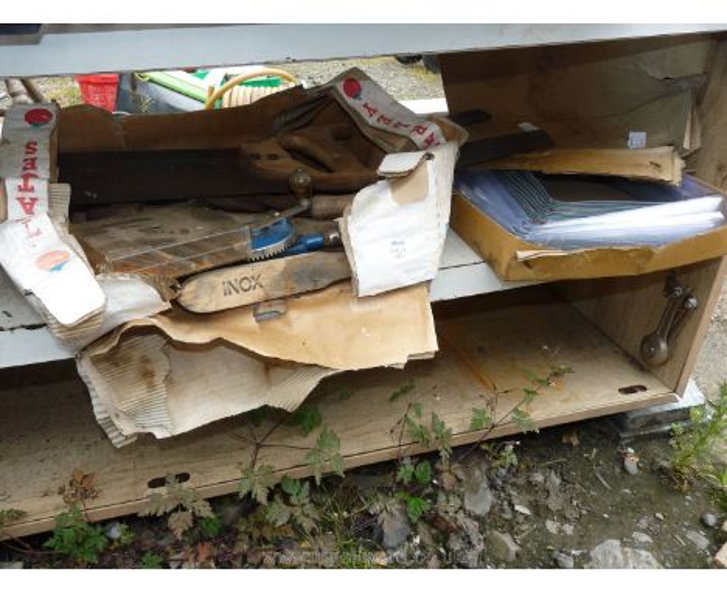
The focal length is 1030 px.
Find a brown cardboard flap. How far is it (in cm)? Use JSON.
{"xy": [313, 328], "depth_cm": 113.7}
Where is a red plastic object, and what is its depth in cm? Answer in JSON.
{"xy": [100, 90], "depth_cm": 228.5}
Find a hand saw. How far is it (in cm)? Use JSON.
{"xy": [219, 168], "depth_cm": 127.4}
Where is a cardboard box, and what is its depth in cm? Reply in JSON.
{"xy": [308, 322], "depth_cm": 113.8}
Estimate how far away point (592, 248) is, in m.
1.182
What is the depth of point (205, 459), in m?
1.315
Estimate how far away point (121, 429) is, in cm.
112.3
